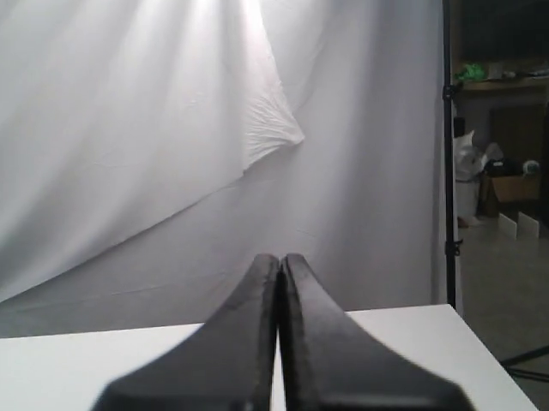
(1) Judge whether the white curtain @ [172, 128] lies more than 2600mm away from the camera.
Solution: No
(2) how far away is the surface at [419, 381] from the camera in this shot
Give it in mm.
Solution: Approx. 58mm
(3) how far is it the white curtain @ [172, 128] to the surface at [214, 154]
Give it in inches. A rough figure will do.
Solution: Approx. 5in
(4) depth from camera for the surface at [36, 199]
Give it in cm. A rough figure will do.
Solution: Approx. 121cm
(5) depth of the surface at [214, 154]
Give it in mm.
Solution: Approx. 1241mm
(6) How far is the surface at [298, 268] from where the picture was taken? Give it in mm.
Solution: Approx. 106mm
